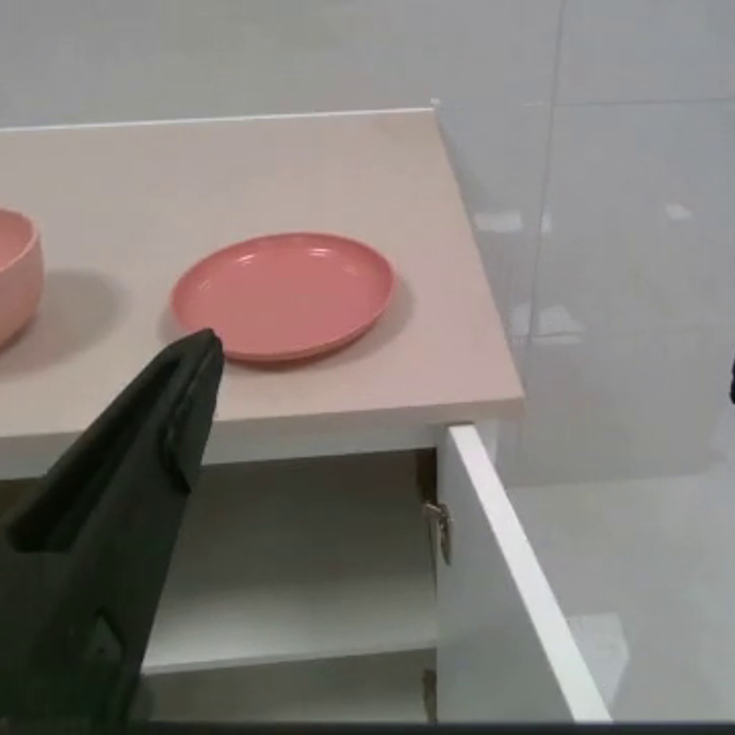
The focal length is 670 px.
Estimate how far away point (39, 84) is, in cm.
82.7
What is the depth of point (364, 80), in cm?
85.2
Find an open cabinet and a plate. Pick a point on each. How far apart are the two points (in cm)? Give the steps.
Open cabinet: pixel (297, 593), depth ≈ 72.2 cm
Plate: pixel (286, 292), depth ≈ 53.5 cm
Offset across the image ≈ 30.5 cm
Depth offset = 72.2 - 53.5 = 18.7 cm
Straight-line distance = sqrt(offset across the image^2 + depth offset^2) = sqrt(30.5^2 + 18.7^2) = 35.8 cm
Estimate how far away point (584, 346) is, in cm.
118.3
